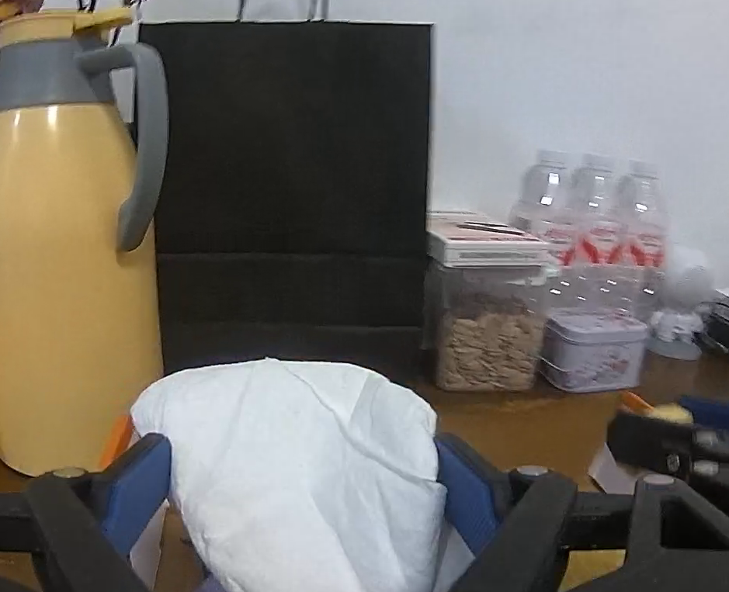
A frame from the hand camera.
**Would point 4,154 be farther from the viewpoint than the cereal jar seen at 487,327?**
No.

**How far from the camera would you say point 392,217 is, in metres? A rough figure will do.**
I'd estimate 0.49 metres.

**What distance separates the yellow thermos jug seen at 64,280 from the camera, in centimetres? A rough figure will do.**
The depth is 32 centimetres.

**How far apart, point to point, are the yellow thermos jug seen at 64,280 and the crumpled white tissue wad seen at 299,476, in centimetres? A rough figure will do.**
Somewhere around 25 centimetres.

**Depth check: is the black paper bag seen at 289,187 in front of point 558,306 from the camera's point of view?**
Yes.

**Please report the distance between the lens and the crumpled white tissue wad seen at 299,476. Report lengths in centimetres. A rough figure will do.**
About 13 centimetres from the camera.

